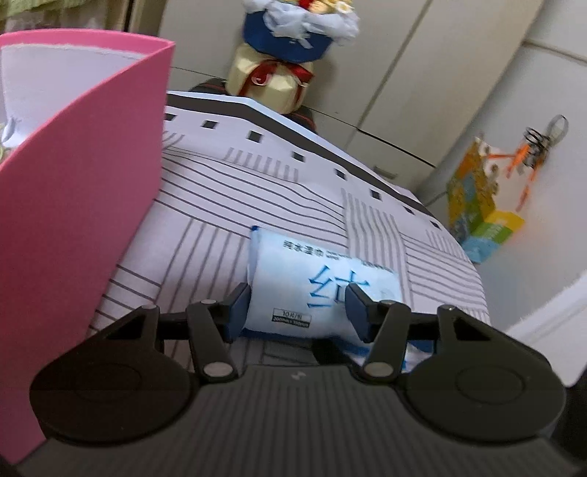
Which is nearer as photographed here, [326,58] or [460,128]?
[326,58]

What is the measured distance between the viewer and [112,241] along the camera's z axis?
12.3 centimetres

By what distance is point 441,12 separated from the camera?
51.8cm

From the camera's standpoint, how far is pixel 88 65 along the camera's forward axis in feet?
0.36

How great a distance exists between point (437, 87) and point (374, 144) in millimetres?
297

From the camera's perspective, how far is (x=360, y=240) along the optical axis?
0.24m

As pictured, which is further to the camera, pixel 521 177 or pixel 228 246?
pixel 521 177

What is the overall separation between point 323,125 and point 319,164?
58.9 cm

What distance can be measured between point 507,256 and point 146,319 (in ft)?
2.30

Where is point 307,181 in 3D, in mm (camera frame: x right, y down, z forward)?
(12, -45, 275)

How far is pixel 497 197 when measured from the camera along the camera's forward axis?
0.45 meters

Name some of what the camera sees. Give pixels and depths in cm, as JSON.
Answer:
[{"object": "striped table cover", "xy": [256, 198], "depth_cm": 22.9}, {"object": "tall pink box", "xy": [73, 205], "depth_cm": 7.7}, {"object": "colourful carton", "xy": [481, 205], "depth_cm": 50.6}]

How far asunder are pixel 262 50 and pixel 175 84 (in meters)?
0.42

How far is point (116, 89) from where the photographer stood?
7.9 centimetres

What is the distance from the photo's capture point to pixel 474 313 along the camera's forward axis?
9.95 inches

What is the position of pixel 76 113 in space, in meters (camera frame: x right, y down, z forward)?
(-0.070, -0.036, 0.061)

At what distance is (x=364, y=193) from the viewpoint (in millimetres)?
319

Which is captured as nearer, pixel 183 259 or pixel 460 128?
pixel 183 259
